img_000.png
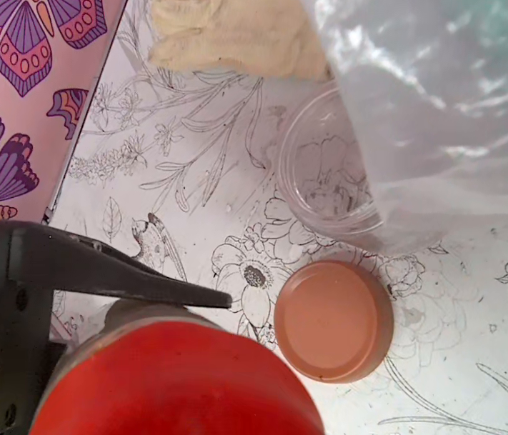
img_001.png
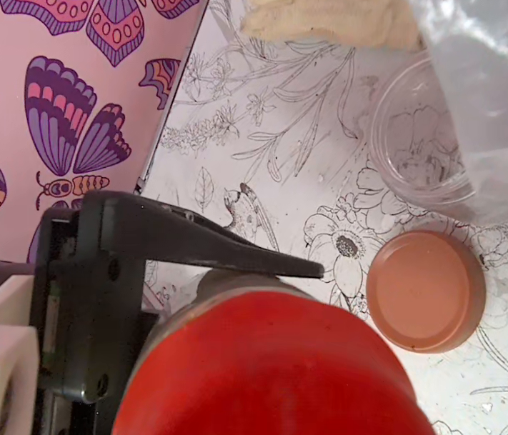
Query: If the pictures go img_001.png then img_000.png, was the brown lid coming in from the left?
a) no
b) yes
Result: a) no
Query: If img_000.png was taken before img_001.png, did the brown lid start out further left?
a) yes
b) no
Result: a) yes
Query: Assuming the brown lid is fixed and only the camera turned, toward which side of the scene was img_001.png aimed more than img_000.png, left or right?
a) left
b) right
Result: a) left
